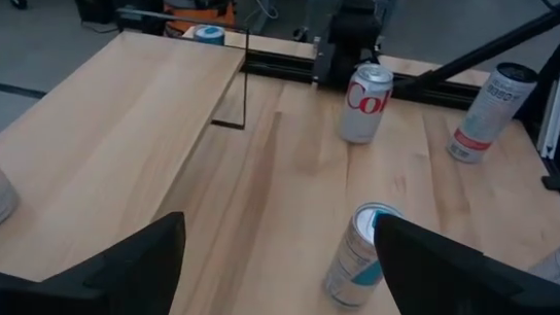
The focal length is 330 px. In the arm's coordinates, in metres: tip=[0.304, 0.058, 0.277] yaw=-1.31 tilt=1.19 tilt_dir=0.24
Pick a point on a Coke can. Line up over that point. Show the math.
Coke can: pixel (372, 79)
Where the gripper would land: below the image
Offset right in the image ≈ 0.166 m
Offset up in the image ≈ 0.393 m
Image right, in the arm's axes = (cos(yaw), sin(yaw)) = (cos(-1.31), sin(-1.31)) = (0.258, -0.966)
Image up, in the arm's axes = (-sin(yaw), cos(yaw)) = (0.966, 0.258)
Move = offset right * image right + offset up * image up = 0.166 * (0.258, -0.966) + 0.393 * (0.966, 0.258) = (0.422, -0.059) m
New position = tip + move = (0.304, 0.058) + (0.422, -0.059) = (0.726, -0.001) m
Length of the move = sqrt(0.422^2 + (-0.059)^2) = 0.426 m
Lined up before the move (within 0.02 m)? 0.426 >= 0.02, so no
